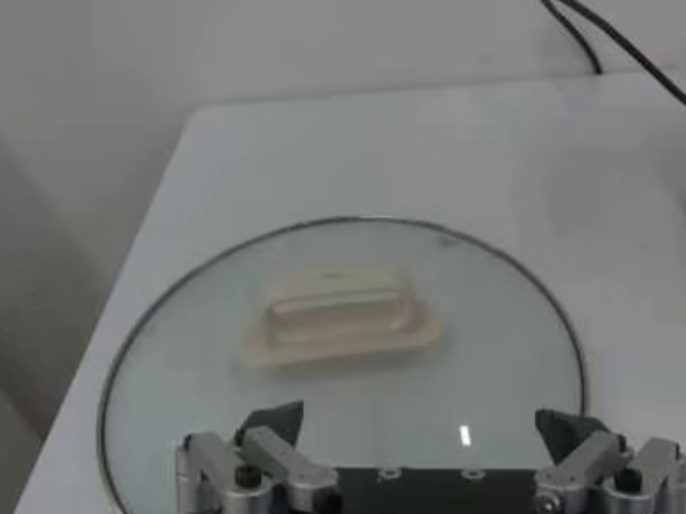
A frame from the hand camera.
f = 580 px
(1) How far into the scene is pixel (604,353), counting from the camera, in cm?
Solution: I'd estimate 33.3 cm.
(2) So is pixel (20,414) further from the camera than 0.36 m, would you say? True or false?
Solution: true
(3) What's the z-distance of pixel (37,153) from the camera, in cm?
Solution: 67.5 cm, roughly.
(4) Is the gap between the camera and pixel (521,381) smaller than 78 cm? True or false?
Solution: true
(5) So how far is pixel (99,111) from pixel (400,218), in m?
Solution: I'd say 0.382 m.
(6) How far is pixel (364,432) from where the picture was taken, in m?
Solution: Somewhere near 0.305 m.
